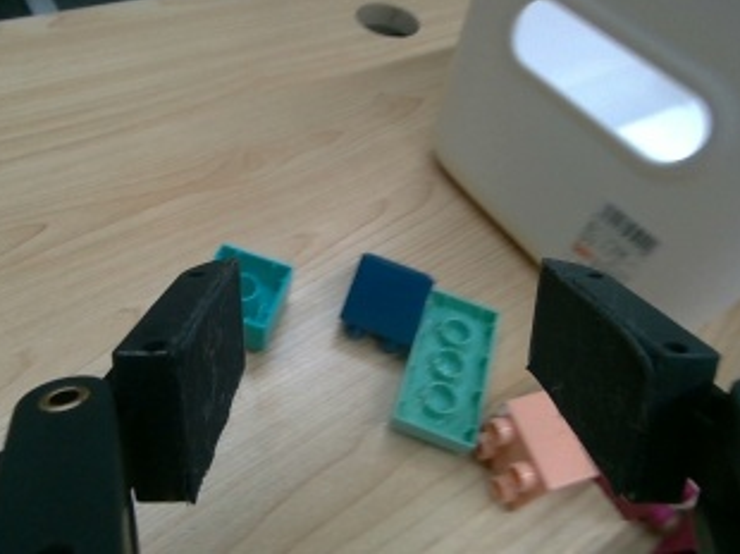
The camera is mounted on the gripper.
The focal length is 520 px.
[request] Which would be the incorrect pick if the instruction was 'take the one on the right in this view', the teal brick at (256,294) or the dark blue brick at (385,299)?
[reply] The teal brick.
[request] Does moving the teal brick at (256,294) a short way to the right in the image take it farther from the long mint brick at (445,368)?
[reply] No.
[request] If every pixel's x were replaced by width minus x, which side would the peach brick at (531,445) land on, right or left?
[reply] Left.
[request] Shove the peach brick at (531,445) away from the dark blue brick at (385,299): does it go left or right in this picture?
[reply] Right.
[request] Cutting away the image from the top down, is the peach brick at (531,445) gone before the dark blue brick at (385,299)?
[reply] No.
